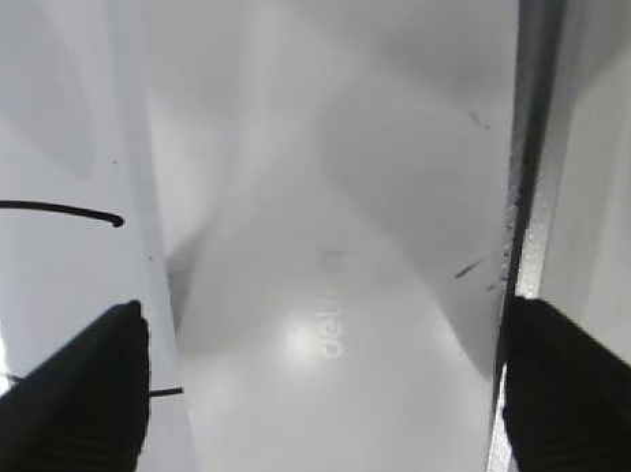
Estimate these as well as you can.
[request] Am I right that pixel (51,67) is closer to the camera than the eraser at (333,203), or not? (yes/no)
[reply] No
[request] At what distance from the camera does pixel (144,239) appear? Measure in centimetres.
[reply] It's roughly 15.5 cm from the lens.
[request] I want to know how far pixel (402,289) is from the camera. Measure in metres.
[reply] Around 0.118 m.
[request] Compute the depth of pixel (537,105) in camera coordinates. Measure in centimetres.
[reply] Around 13.7 cm.
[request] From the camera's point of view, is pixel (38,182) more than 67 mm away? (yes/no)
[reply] Yes
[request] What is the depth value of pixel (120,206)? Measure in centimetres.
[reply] Its depth is about 15.2 cm.
